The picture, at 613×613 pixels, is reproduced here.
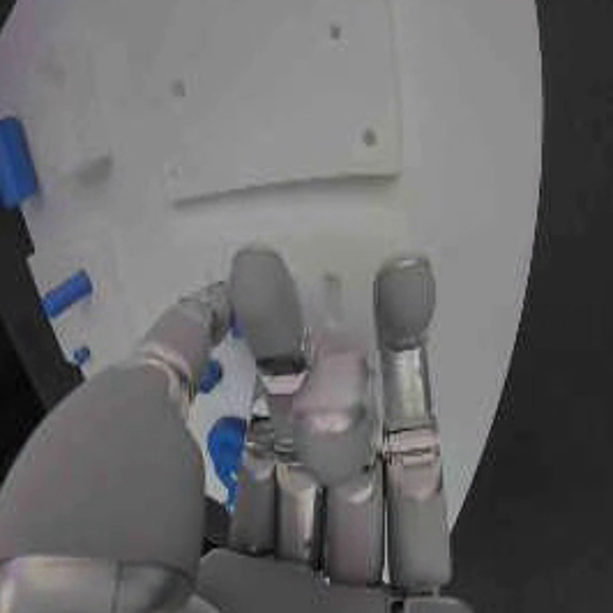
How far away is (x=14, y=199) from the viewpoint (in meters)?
0.16

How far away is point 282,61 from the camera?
0.11 m

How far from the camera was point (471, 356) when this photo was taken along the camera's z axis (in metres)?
0.14

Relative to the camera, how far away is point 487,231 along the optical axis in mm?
117

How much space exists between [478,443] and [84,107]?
9.67 inches

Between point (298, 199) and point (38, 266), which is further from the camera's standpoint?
point (38, 266)

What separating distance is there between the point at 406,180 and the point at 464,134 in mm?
26

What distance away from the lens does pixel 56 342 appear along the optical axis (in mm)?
259

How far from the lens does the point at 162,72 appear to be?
0.12 metres

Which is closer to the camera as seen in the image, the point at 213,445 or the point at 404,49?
the point at 404,49

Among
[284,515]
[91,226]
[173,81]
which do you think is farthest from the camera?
[91,226]

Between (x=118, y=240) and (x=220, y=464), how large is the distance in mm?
135

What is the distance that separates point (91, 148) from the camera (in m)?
0.14

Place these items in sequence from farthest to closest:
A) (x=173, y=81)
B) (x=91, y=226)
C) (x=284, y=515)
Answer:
(x=91, y=226), (x=173, y=81), (x=284, y=515)

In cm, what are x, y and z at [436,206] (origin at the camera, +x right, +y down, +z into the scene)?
(5.1, -3.1, 12.0)

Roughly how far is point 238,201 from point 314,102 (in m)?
0.05

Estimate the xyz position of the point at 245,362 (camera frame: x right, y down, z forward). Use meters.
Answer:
(-0.034, 0.025, 0.177)

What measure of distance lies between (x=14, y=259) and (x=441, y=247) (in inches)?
13.98

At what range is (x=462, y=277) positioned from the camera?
0.412 ft

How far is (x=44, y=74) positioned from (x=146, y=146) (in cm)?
8.7

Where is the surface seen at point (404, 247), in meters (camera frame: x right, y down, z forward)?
(0.039, -0.019, 0.128)

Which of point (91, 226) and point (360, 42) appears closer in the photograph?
point (360, 42)

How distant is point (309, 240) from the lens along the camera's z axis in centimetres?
12.8
